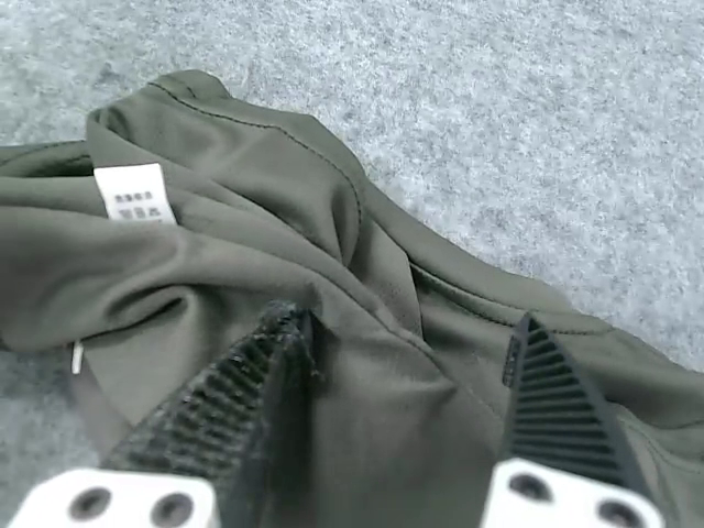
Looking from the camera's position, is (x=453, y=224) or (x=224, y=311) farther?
(x=453, y=224)

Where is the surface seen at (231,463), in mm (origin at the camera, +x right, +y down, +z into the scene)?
(-19, 35, 84)

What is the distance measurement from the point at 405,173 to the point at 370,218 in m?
0.038

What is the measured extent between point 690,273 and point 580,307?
45 mm

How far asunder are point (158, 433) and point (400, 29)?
190 mm

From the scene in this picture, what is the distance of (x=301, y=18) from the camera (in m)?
0.216

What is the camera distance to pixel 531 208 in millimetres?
186

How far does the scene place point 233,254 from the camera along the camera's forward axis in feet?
0.437

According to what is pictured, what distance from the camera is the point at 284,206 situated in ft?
0.470

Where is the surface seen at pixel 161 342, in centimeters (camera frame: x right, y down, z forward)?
(-5.1, 2.4, 13.7)

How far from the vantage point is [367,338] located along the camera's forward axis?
13.6 cm

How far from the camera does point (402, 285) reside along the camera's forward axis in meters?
0.153

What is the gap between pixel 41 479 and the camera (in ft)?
0.483

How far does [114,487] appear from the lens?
2.89 inches

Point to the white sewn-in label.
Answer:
[134, 196]

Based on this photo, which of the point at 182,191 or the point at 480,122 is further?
the point at 480,122

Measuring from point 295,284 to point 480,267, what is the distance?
6.3 centimetres
